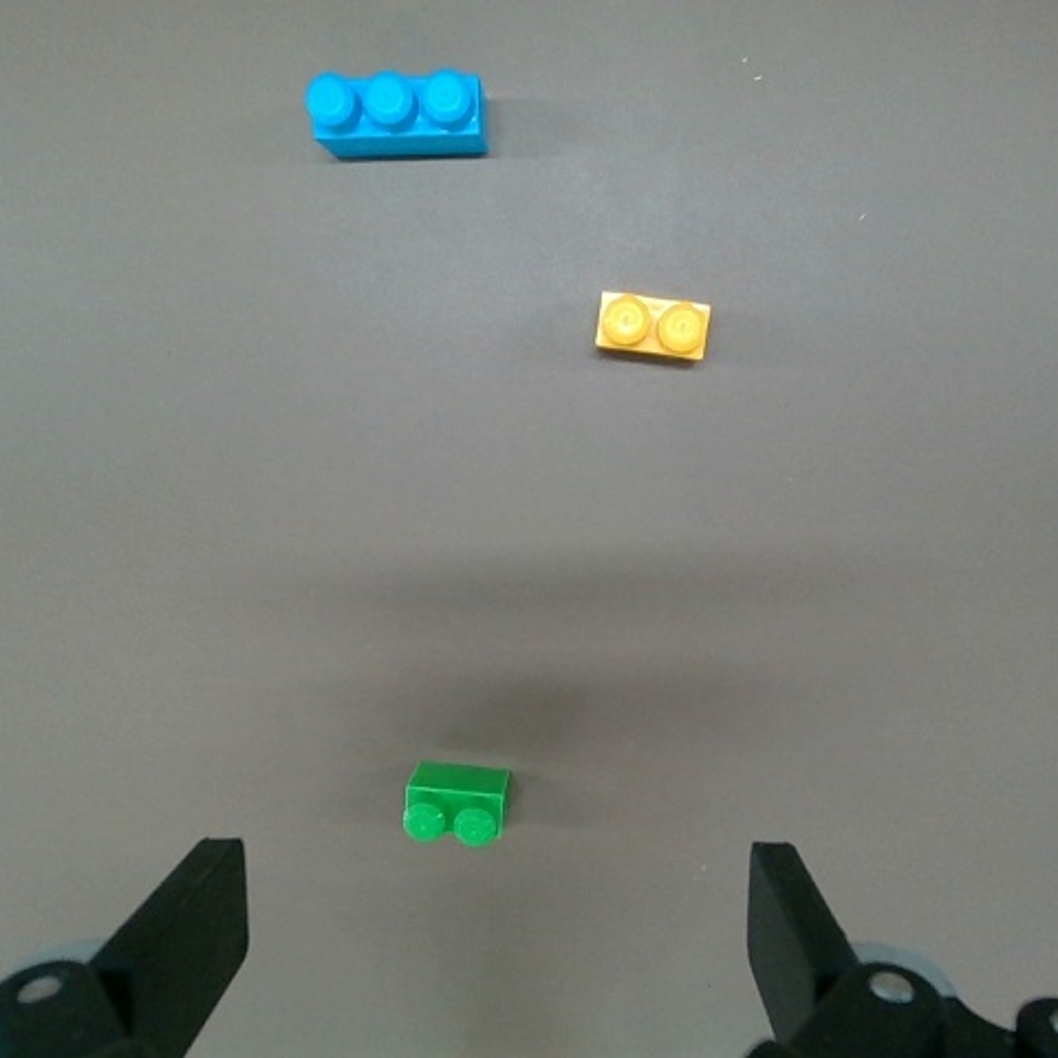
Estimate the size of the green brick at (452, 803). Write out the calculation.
Physical size ≈ 6.3 cm
Edges: (407, 799), (506, 809)
Size in the image = sqrt((506 - 407)^2 + (809 - 799)^2) = 100 px
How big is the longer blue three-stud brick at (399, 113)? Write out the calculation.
Physical size ≈ 9.4 cm
Edges: (312, 116), (483, 111)
Size in the image = sqrt((483 - 312)^2 + (116 - 111)^2) = 171 px
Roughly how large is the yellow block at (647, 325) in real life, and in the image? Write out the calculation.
Physical size ≈ 5.9 cm
Edges: (600, 319), (705, 334)
Size in the image = sqrt((705 - 600)^2 + (334 - 319)^2) = 106 px
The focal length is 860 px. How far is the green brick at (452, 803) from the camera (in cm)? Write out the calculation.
Distance = focal length * physical size / size in the image = 860 * 6.3 / 100 = 54.2 cm
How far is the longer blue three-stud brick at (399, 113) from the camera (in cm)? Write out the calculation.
Distance = focal length * physical size / size in the image = 860 * 9.4 / 171 = 47.3 cm
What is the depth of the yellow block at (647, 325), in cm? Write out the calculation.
Distance = focal length * physical size / size in the image = 860 * 5.9 / 106 = 47.9 cm
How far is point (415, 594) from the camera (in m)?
0.56
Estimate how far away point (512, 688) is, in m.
0.57
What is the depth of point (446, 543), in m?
0.55
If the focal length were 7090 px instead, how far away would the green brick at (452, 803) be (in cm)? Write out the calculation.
Distance = focal length * physical size / size in the image = 7090 * 6.3 / 100 = 446.7 cm
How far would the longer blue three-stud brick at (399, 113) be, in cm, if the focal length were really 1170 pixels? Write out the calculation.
Distance = focal length * physical size / size in the image = 1170 * 9.4 / 171 = 64.3 cm
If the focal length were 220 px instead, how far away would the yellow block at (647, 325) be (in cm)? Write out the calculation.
Distance = focal length * physical size / size in the image = 220 * 5.9 / 106 = 12.2 cm
